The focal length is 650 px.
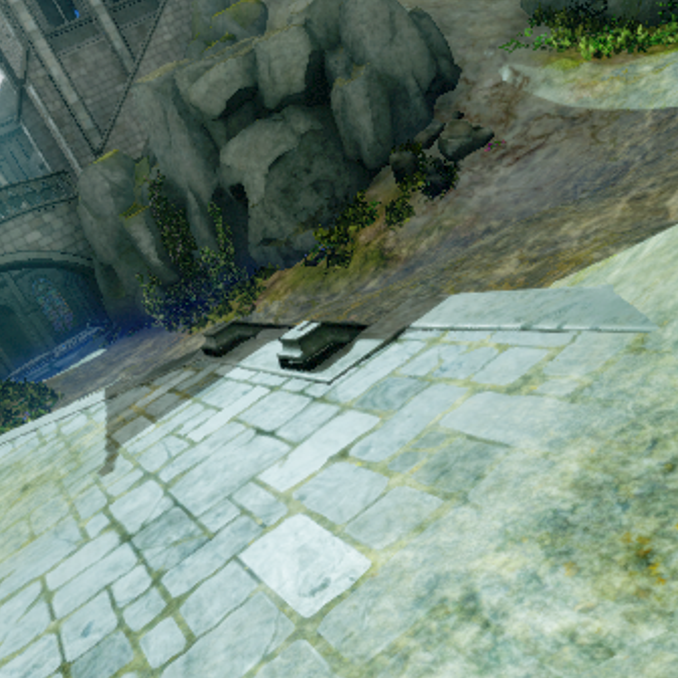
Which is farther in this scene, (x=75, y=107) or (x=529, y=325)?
(x=75, y=107)

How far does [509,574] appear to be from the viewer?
3.17m

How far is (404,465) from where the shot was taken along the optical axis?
178 inches

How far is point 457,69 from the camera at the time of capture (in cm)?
1978

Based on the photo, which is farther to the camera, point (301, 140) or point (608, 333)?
point (301, 140)

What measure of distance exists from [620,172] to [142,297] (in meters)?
18.3

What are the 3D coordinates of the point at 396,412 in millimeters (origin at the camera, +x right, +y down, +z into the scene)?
(445, 605, 5328)

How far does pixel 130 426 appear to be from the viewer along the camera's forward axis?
8776 mm

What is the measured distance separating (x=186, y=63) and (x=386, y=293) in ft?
50.7

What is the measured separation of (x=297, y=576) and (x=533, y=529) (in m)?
1.42

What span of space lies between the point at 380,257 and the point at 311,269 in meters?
2.49

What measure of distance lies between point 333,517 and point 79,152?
2965 cm

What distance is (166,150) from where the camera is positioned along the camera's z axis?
76.3 feet

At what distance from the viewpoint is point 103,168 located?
2456cm

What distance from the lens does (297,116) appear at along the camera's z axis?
20472 millimetres

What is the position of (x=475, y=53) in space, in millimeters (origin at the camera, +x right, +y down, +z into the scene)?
(3977, -8547, 20019)

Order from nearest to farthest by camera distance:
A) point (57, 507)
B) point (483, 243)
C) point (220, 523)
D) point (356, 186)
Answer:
1. point (220, 523)
2. point (57, 507)
3. point (483, 243)
4. point (356, 186)

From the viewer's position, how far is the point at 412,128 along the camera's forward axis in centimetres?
1954

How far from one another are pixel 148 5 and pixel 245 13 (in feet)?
24.5

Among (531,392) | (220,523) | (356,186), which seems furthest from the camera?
(356,186)

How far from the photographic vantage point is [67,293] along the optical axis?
4225 cm

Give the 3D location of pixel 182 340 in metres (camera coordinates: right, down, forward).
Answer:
(-5.13, 0.05, 20.53)

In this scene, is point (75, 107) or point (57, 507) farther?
point (75, 107)
